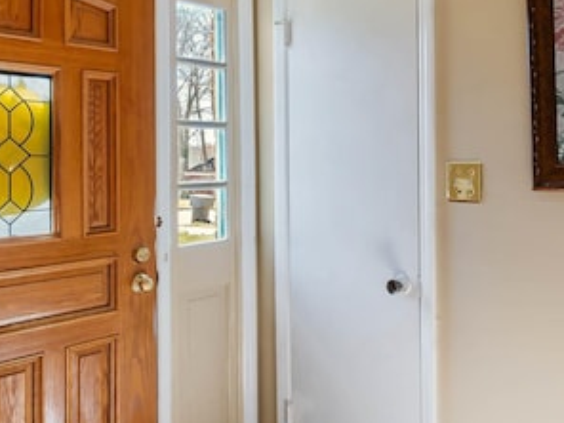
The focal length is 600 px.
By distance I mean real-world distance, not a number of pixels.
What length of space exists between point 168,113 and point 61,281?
2.15ft

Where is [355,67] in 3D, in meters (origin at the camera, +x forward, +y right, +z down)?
(2.05, 0.26, -0.51)

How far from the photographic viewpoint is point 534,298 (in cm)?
165

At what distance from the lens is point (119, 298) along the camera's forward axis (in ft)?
7.06

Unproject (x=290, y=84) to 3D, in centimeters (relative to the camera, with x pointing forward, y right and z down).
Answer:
(232, 4, -50)

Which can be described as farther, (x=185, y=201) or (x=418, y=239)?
(x=185, y=201)

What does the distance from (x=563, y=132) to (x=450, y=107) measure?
1.23ft

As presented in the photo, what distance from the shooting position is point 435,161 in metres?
1.84

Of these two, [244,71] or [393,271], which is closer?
[393,271]

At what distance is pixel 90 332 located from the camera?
210cm

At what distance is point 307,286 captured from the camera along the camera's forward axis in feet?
7.68

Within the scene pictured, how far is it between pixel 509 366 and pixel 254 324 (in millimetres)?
1128

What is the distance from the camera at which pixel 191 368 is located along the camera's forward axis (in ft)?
7.85

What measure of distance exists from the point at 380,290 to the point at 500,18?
984 millimetres

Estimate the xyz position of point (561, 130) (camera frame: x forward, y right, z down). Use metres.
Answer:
(1.52, 0.76, -0.22)

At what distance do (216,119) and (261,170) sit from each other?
28cm

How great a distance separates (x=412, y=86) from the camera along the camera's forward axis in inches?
74.0

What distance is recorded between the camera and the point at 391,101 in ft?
6.39

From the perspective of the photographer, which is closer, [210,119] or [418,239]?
[418,239]

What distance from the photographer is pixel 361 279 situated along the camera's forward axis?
213 cm

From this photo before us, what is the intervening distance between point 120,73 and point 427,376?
142 cm
